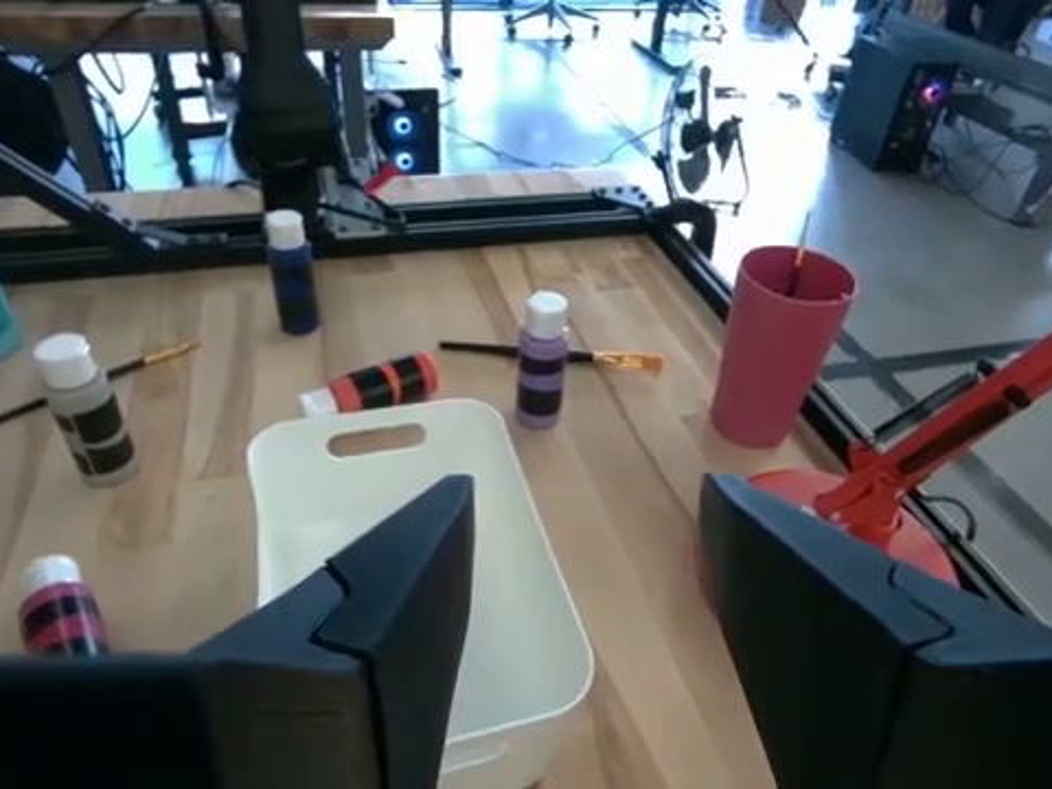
Is a rightward move in the image the correct choice for getting from the pink cup at (785,325) to the blue paint bottle at (288,248)?

no

If this picture were rotated 180 degrees, would the pink cup at (785,325) end up to the left or right of the blue paint bottle at (288,248)?

left

